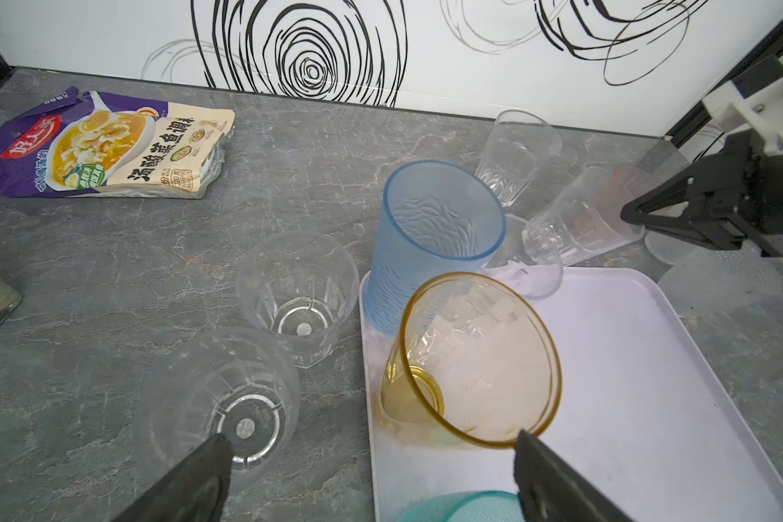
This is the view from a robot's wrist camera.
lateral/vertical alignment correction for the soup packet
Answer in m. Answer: About 0.305 meters left and 0.057 meters up.
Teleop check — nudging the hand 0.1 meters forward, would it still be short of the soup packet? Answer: yep
